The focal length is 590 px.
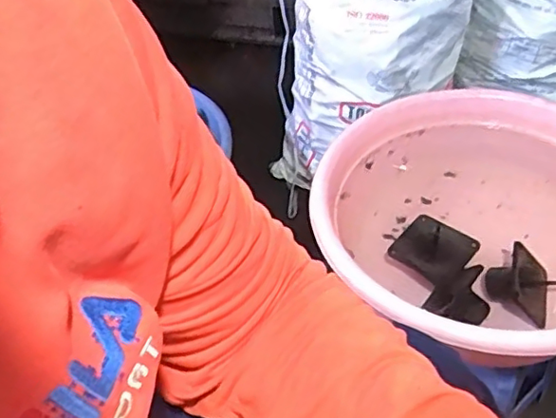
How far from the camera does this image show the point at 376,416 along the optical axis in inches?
10.77

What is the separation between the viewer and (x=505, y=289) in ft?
2.351

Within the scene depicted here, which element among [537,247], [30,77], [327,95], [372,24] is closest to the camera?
[30,77]

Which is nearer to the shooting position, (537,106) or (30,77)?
(30,77)

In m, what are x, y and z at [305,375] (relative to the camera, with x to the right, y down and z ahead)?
(0.014, 0.085, 0.299)

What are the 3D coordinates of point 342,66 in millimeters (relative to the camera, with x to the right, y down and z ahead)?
(140, -311, 1283)

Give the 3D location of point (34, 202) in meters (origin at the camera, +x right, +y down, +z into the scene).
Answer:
(-0.078, -0.002, 0.189)

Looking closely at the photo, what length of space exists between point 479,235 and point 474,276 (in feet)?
0.273

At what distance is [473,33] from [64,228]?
4.583 ft

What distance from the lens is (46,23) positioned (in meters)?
0.189

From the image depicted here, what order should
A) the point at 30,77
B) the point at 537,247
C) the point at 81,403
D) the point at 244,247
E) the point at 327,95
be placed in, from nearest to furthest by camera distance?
the point at 30,77, the point at 81,403, the point at 244,247, the point at 537,247, the point at 327,95

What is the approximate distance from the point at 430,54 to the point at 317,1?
0.876 feet

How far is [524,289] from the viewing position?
710 millimetres

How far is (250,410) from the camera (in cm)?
32.8

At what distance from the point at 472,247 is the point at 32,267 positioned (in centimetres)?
65.9

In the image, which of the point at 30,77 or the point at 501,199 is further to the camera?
the point at 501,199

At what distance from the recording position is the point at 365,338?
308 mm

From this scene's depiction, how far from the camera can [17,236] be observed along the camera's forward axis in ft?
0.618

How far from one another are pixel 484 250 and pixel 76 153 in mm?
678

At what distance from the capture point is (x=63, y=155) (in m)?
0.193

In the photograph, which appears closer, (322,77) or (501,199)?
(501,199)

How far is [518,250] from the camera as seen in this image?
0.734m

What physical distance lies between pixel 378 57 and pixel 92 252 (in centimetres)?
112.7
